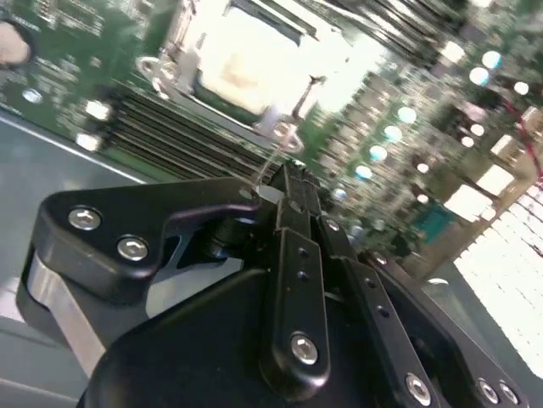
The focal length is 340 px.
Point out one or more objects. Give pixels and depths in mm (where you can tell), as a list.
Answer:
- thin wire locking lever [296, 119]
- pale cpu [243, 63]: 175 mm

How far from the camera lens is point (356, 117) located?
0.19m

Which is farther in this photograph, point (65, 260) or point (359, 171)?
point (359, 171)

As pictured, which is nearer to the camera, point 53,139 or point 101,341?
point 101,341

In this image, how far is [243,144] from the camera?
0.672 ft

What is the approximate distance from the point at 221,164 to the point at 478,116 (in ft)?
0.51

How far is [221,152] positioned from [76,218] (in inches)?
5.59

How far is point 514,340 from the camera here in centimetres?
15.6

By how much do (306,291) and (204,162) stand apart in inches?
5.82

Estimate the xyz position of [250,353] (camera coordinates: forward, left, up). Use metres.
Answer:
(0.064, 0.004, -0.029)

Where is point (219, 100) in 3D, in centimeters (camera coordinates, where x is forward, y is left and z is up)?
(18.8, 2.8, 5.7)

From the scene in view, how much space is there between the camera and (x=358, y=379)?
6.9 centimetres

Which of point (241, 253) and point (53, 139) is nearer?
point (241, 253)

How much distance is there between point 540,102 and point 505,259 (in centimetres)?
9.0

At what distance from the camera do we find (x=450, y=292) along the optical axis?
0.20 m

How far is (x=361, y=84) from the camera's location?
0.19 meters

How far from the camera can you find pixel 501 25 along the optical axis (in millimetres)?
174

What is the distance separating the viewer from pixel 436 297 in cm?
19.2
